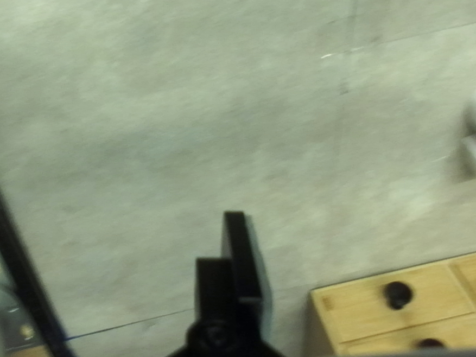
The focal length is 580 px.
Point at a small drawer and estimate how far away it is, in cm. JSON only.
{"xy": [355, 312], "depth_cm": 65.7}
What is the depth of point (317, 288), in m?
0.70
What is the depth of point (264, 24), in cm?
43.6
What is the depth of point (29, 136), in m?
0.47
